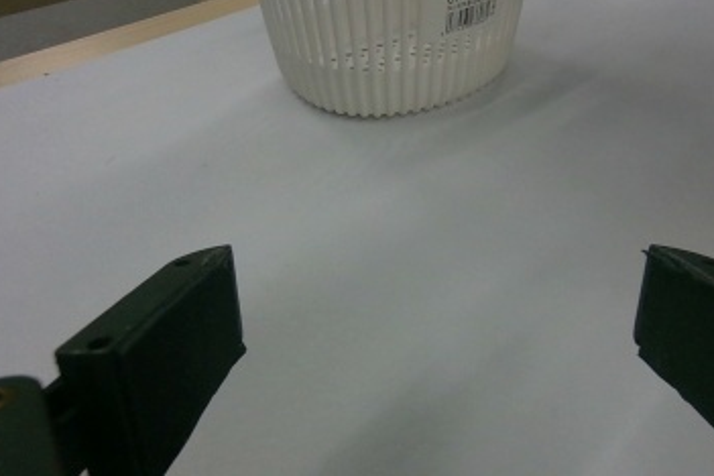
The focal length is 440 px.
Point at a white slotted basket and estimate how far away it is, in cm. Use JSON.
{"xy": [385, 51], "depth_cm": 22.3}
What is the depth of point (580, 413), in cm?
14.5
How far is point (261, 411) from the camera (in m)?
0.147
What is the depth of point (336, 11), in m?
0.210
